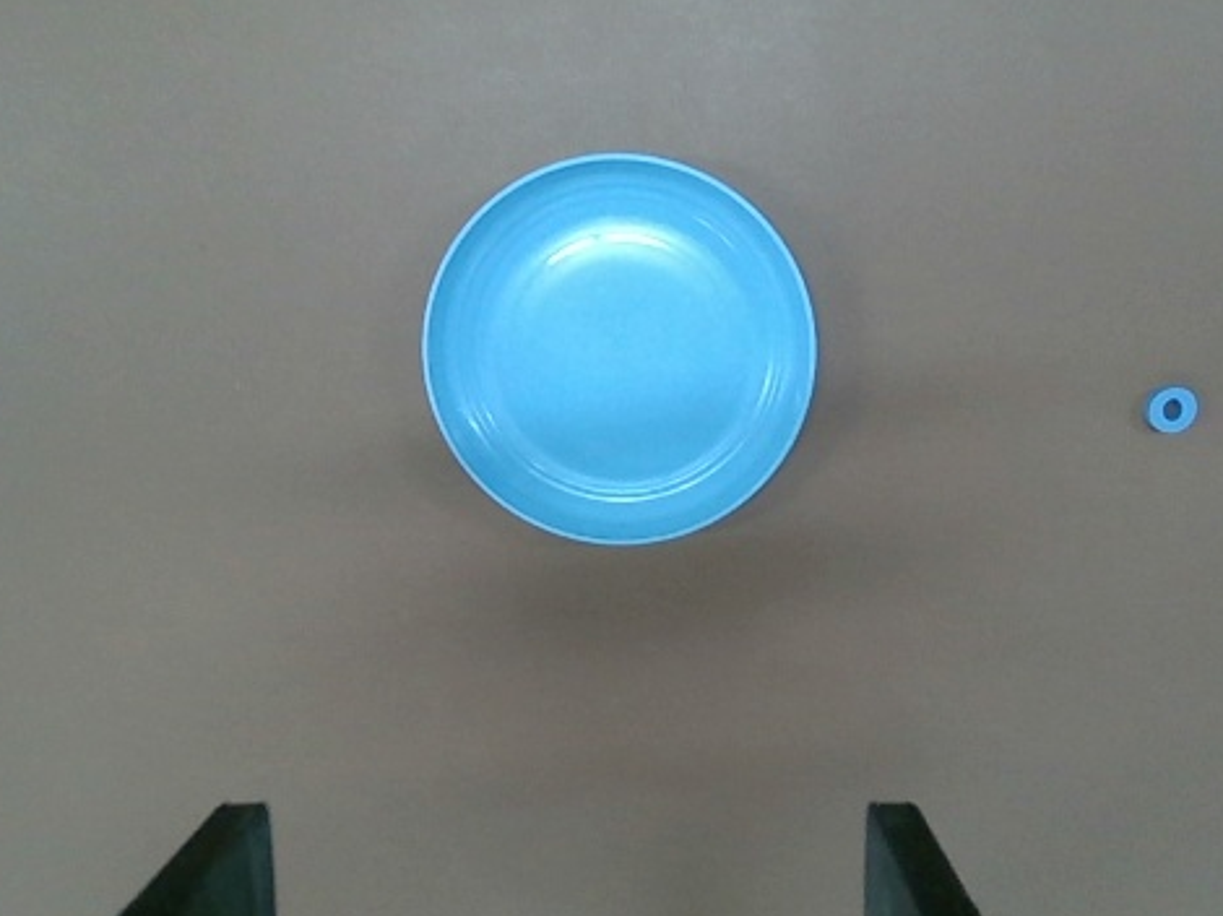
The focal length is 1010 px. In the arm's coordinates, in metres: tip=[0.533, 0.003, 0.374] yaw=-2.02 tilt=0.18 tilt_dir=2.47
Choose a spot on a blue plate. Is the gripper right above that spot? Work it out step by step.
Blue plate: pixel (618, 316)
Spot straight below the gripper: (642, 377)
Error right in the picture ≈ -0.011 m
Error up in the picture ≈ 0.032 m
Picture right, in the arm's axes = (cos(yaw), sin(yaw)) = (cos(-2.02), sin(-2.02)) = (-0.434, -0.901)
Picture up, in the arm's axes = (-sin(yaw), cos(yaw)) = (0.901, -0.434)
Move = error right · picture right + error up · picture up = -0.011 · (-0.434, -0.901) + 0.032 · (0.901, -0.434) = (0.034, -0.004) m
Target = tip + move = (0.533, 0.003) + (0.034, -0.004) = (0.567, -0.001) m
Length of the move = √(0.034² + (-0.004)²) = 0.034 m
Lined up (within 0.02 m)? 0.034 ≥ 0.02, so no
